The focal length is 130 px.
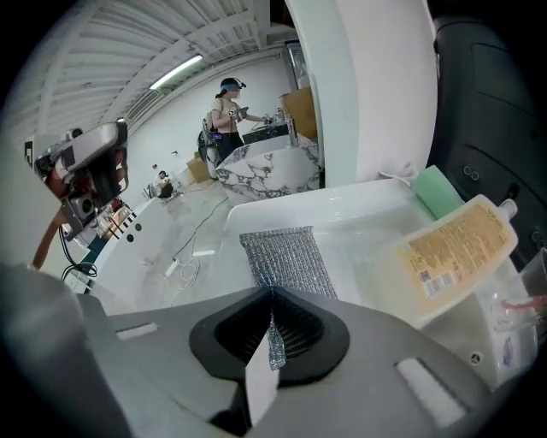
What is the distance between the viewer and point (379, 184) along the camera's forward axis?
210 mm

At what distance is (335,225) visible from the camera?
207 mm

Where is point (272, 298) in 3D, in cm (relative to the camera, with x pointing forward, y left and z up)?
(9.6, 0.1, -6.1)

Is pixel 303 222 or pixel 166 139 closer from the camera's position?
pixel 303 222

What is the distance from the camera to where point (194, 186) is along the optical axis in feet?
12.024

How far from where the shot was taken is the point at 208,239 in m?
1.761

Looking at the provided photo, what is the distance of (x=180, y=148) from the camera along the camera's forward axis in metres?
3.120

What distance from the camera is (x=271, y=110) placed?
2476mm

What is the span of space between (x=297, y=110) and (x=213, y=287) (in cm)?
136.3

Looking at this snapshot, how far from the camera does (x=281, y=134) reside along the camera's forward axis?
1.117 meters

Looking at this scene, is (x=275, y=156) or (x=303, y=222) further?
(x=275, y=156)

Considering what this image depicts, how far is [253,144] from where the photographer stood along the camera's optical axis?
0.825m

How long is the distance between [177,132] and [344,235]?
461.5 cm

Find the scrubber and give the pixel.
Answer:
(286, 257)

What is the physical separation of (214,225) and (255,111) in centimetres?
280.0

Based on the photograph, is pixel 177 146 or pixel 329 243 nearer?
pixel 329 243

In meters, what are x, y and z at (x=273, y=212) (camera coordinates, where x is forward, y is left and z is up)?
(0.234, 0.000, 0.019)

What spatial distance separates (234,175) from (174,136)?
4195 millimetres
